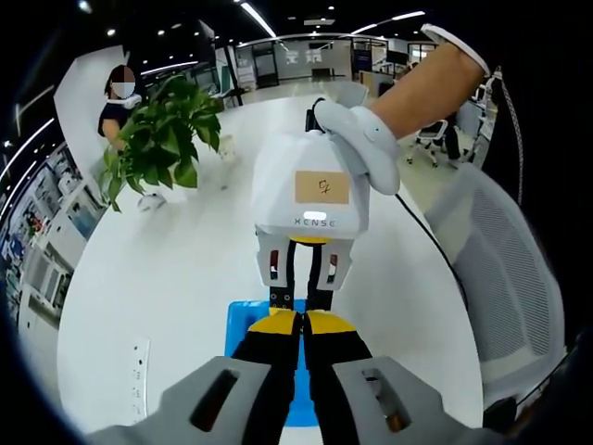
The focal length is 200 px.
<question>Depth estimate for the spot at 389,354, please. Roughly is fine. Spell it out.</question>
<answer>Two hundred ten millimetres.</answer>
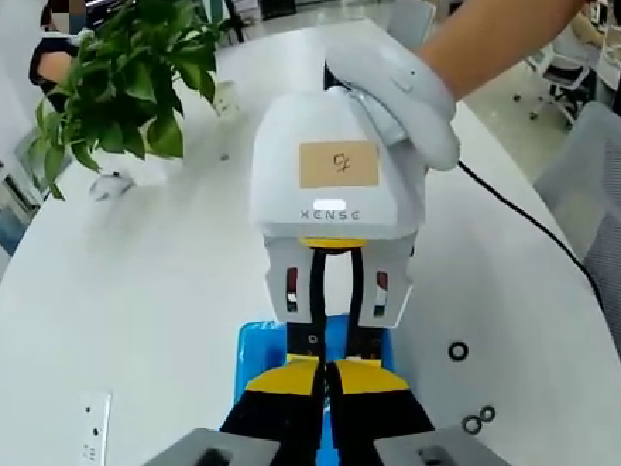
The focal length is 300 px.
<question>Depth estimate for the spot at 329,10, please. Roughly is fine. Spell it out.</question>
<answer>Four thousand five hundred fifty-one millimetres.</answer>
